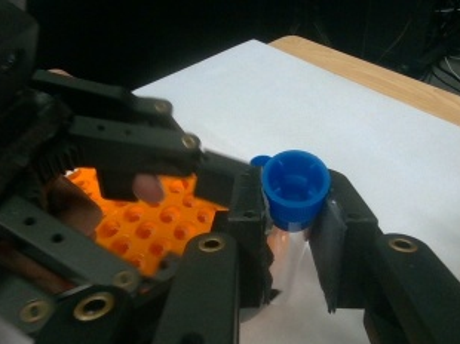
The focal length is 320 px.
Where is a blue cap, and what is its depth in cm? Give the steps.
Pixel: (294, 178)
Endpoints: (288, 152), (308, 225)
Size in the image = sqrt((308 - 288)^2 + (225 - 152)^2) = 76 px
Physical size: about 2.2 cm
Depth = focal length * physical size / size in the image = 320 * 2.2 / 76 = 9.3 cm
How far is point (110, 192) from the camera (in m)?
0.170
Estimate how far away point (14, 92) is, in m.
0.120
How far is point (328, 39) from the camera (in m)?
1.532
